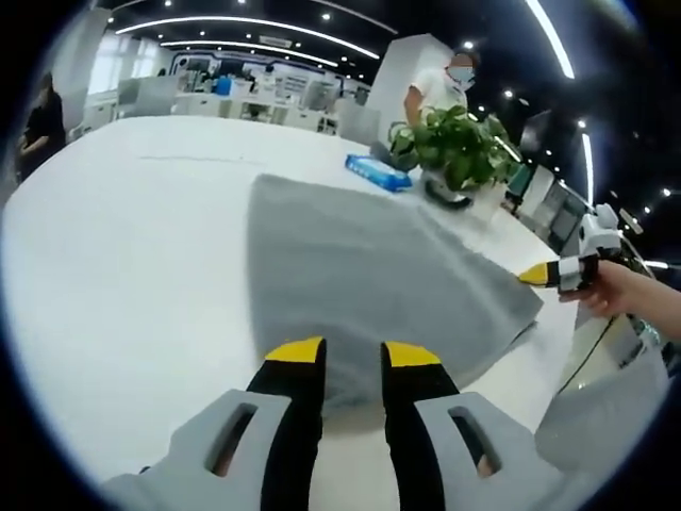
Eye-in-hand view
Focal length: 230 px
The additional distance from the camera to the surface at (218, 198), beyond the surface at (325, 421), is 15.2 cm.
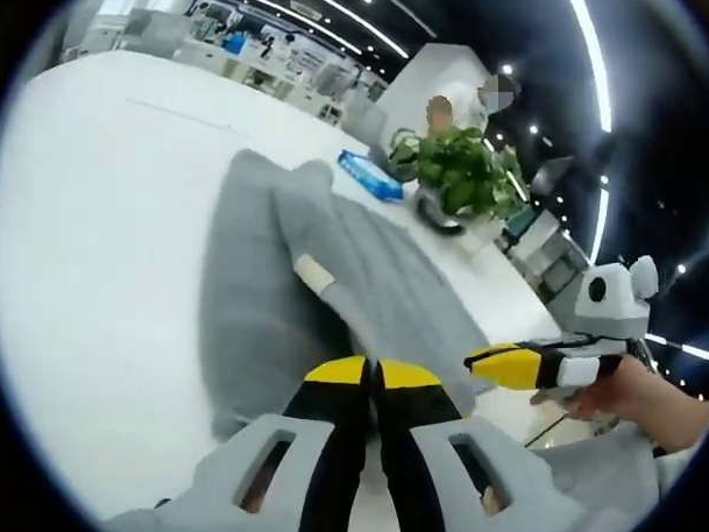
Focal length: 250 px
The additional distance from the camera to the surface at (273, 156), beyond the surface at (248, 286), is 19.7 cm.
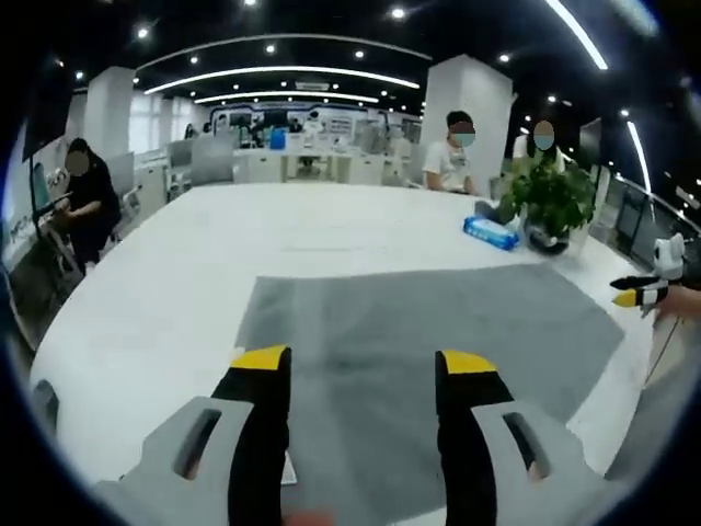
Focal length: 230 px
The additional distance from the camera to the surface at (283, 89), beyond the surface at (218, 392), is 452.9 cm.
